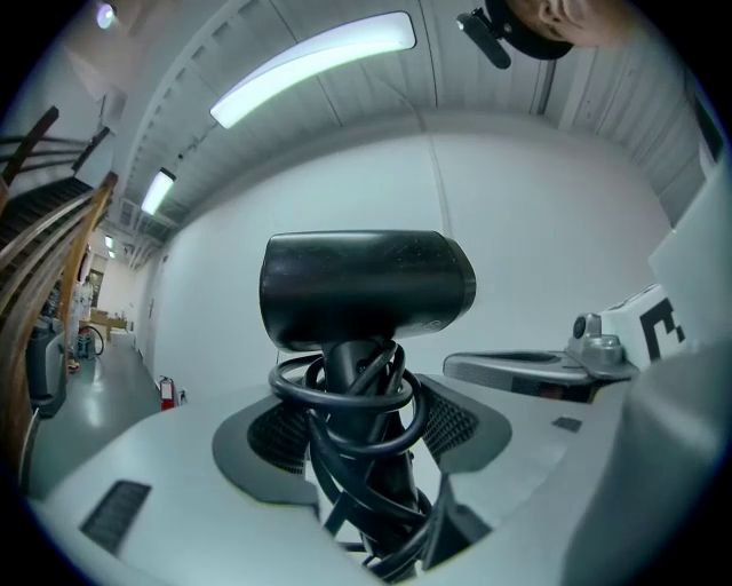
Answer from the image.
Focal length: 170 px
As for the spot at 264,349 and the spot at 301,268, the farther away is the spot at 264,349.
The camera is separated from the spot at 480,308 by 51.1 cm.
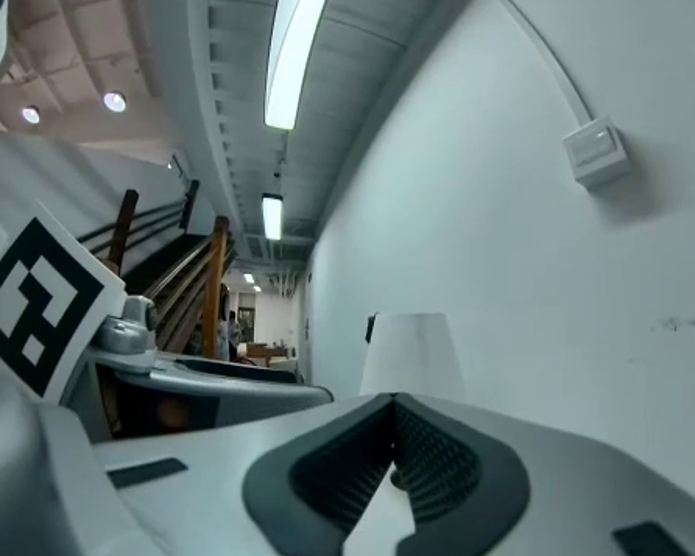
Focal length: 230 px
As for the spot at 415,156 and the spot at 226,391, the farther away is the spot at 415,156.
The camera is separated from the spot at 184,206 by 484.9 cm.
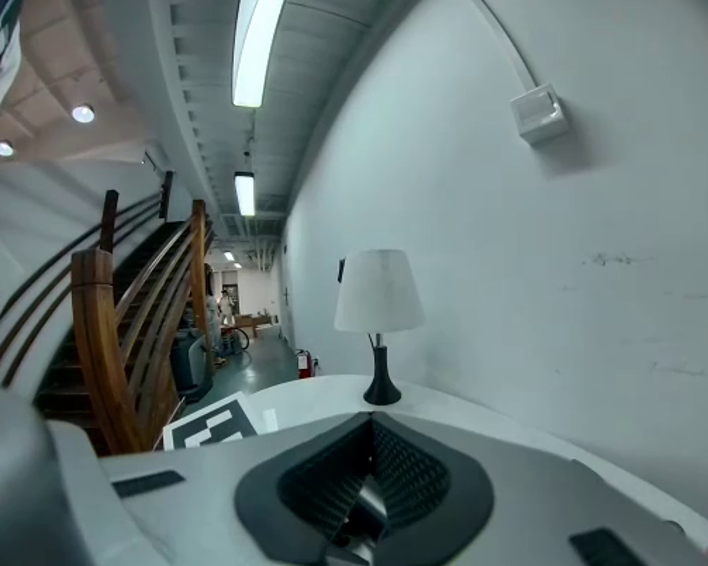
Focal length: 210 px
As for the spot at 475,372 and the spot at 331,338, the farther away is the spot at 331,338.
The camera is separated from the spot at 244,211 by 284.9 cm.
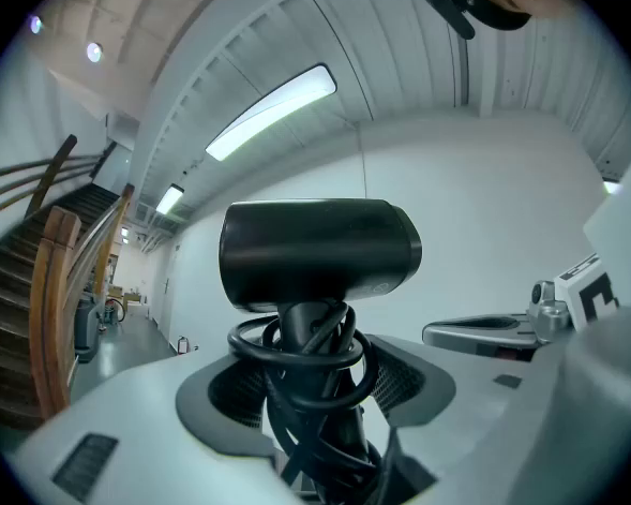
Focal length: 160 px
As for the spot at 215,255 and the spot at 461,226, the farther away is the spot at 215,255.
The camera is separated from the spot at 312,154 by 140.8 cm.
